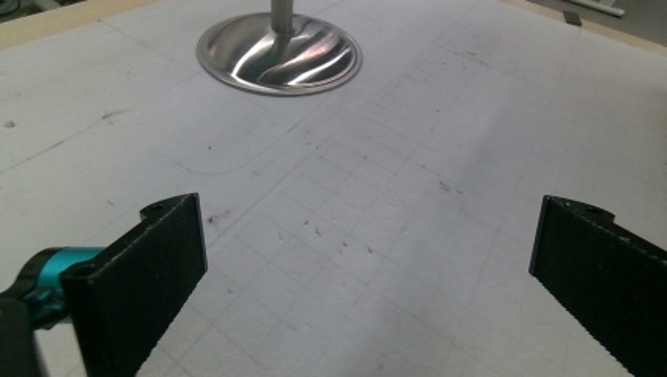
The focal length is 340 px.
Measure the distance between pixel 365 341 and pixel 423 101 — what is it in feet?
0.687

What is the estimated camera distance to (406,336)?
6.27 inches

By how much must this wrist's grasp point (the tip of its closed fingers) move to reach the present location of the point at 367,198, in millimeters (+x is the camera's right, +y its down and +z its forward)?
(11, -1, 99)

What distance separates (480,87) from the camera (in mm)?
320

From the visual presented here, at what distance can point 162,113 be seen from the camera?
24.2 cm

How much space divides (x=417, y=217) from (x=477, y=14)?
1.203ft

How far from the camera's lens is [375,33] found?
369 millimetres

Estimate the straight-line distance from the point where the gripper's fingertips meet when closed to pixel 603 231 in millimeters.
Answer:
65

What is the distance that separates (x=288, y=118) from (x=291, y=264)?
0.398 ft

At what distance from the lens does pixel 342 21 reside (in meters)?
0.379

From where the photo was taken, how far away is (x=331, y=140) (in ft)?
0.803

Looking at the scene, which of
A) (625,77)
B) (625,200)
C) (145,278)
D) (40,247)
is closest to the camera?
(145,278)

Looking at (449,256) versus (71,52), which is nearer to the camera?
(449,256)

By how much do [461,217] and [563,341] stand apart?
0.080 meters

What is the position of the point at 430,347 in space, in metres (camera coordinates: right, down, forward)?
(0.045, 0.074, 0.157)

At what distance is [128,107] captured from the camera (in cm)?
24.2

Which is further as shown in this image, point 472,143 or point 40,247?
point 472,143

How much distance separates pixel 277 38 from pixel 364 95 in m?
0.099

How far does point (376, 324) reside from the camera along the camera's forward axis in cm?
16.1

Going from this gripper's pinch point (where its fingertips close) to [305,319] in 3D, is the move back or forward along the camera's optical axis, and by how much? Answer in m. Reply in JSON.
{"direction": "forward", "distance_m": 0.045}

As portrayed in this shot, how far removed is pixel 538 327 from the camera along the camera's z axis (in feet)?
0.557

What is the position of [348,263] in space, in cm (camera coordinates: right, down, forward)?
(0.8, 3.9, 18.1)

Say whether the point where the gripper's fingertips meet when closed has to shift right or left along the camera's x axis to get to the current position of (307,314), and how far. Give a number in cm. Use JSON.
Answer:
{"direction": "left", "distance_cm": 2.2}

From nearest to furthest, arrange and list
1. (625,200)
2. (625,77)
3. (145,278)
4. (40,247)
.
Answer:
(145,278), (40,247), (625,200), (625,77)

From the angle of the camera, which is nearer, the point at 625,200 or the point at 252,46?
the point at 625,200

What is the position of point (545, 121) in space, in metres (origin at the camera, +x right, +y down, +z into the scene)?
(0.183, -0.058, 0.295)

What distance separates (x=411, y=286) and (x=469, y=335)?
3.5 centimetres
